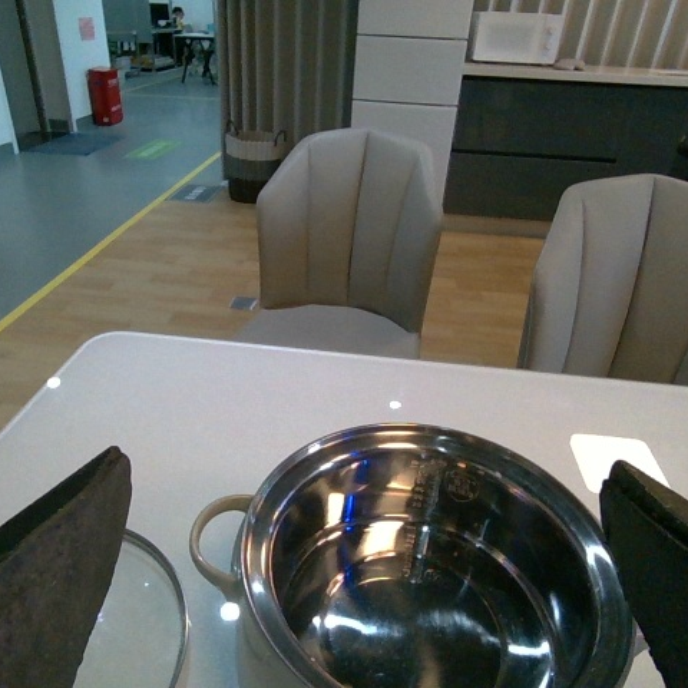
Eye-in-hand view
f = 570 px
Move the end effector until it points at the lid located at (138, 638) — how far in each direction, sideways and vertical (mm)? Positive means left and up.
+143, -344
fingertips to the lid located at (138, 638), forward component along the tool axis only (mm)?
195
